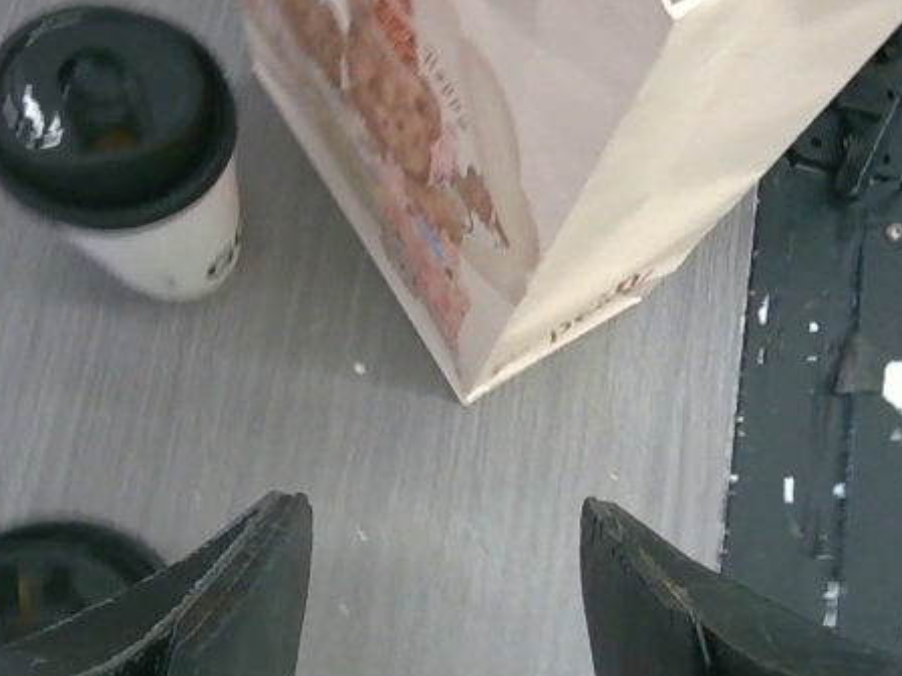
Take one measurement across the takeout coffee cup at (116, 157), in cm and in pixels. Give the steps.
Real size ≈ 8.2 cm
Opposite edges: (60, 229), (203, 47)
Apparent size = sqrt((203 - 60)^2 + (229 - 47)^2) = 231 px
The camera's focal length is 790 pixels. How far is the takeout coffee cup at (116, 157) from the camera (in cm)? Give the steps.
Depth = focal length * real size / apparent size = 790 * 8.2 / 231 = 28.0 cm
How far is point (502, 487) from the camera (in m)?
0.38
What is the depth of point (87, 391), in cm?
36.9
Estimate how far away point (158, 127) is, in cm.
26.6
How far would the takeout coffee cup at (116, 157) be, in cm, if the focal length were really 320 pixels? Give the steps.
Depth = focal length * real size / apparent size = 320 * 8.2 / 231 = 11.4 cm
